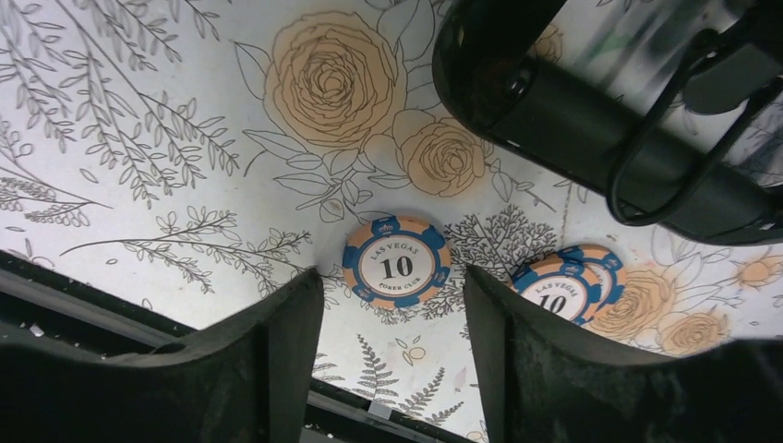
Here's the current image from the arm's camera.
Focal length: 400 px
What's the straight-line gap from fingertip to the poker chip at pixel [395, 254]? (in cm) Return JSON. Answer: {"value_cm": 1.1}
